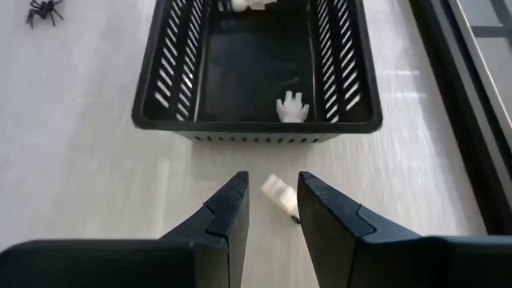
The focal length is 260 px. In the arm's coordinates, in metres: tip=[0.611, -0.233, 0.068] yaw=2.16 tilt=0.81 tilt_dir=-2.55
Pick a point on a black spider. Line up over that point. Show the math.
Black spider: pixel (42, 12)
Where the gripper would land: (272, 211)
Gap right in the image ≈ -0.185 m
Gap up in the image ≈ 0.157 m
Image right, in the arm's axes = (cos(yaw), sin(yaw)) = (cos(2.16), sin(2.16)) = (-0.556, 0.831)
Image up, in the arm's axes = (-sin(yaw), cos(yaw)) = (-0.831, -0.556)
Move = gap right × image right + gap up × image up = -0.185 × (-0.556, 0.831) + 0.157 × (-0.831, -0.556) = (-0.028, -0.241) m
Target = tip + move = (0.611, -0.233) + (-0.028, -0.241) = (0.583, -0.474) m
Length of the move = √((-0.028)² + (-0.241)²) = 0.243 m
Lined up before moving (within 0.02 m)? 0.243 ≥ 0.02, so no
